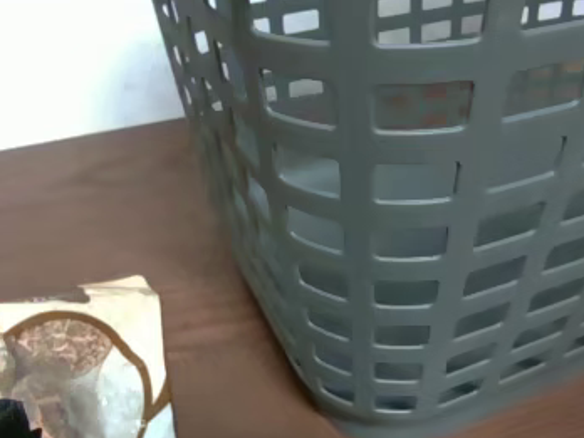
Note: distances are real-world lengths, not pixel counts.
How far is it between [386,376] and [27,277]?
0.284 metres

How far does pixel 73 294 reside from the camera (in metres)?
0.355

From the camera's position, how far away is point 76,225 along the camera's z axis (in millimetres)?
442

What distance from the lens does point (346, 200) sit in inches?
6.26

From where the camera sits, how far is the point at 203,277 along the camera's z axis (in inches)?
15.01

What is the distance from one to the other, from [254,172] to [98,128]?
0.471m

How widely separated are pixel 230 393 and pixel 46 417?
3.69 inches

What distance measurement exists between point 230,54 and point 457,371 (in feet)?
0.515

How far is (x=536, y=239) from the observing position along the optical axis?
0.178 metres

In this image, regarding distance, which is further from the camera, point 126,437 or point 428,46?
point 126,437

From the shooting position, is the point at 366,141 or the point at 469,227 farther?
the point at 469,227

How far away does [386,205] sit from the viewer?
0.521 ft

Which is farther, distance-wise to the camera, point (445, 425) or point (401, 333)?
point (445, 425)

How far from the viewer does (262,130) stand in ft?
0.518

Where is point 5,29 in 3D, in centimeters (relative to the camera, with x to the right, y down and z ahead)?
(-27.1, -17.9, 51.7)

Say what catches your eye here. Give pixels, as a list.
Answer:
- clear snack bag [69, 390]

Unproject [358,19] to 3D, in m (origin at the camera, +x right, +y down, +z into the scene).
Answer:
(0.015, -0.044, 0.123)

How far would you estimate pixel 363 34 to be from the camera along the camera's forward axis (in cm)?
12.5
